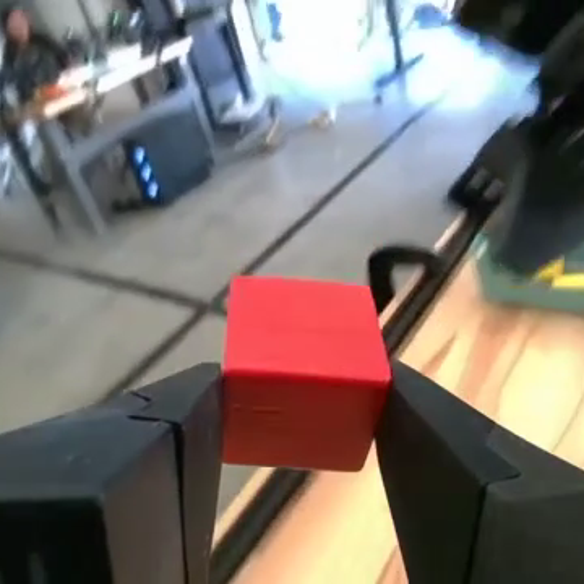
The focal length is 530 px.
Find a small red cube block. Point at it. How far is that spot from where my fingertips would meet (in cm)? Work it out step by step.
Where the fingertips would meet: at (294, 389), depth ≈ 11.0 cm
Small red cube block: at (307, 372), depth ≈ 9.7 cm
Ahead = object depth - fingertip depth = 9.7 - 11.0 = -1.3 cm
Right of the fingertips ≈ 0.1 cm
Down from the fingertips ≈ -0.5 cm
Distance = √(ahead² + right² + down²) = √((-1.3)² + 0.1² + (-0.5)²) = 1.4 cm
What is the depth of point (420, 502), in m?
0.078
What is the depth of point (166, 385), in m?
0.089
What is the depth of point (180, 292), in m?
2.622
